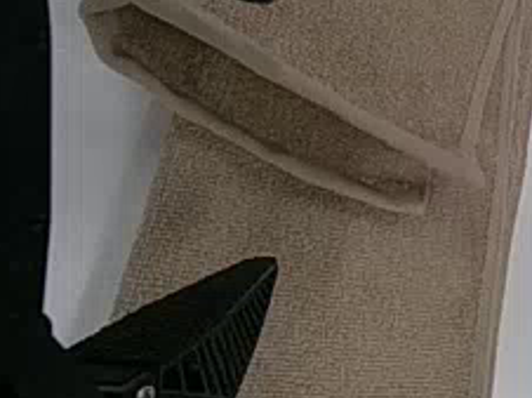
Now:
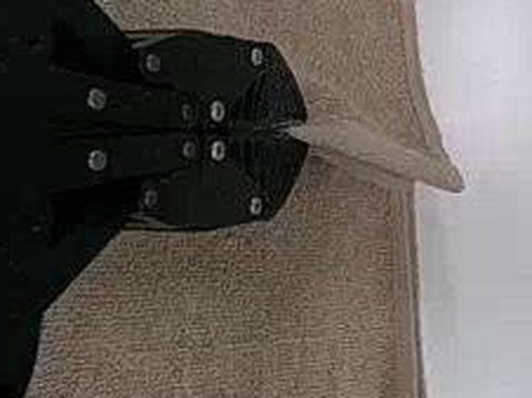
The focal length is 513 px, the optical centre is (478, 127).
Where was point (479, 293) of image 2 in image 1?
out of view
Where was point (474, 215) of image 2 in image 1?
out of view
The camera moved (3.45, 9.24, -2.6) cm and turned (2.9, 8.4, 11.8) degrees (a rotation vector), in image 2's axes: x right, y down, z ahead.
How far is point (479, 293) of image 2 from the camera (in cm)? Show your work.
In image 1: out of view, so can't triangulate
Depth ~ 28.9 cm
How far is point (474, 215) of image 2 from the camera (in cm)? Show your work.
In image 1: out of view, so can't triangulate
Depth ~ 30.5 cm
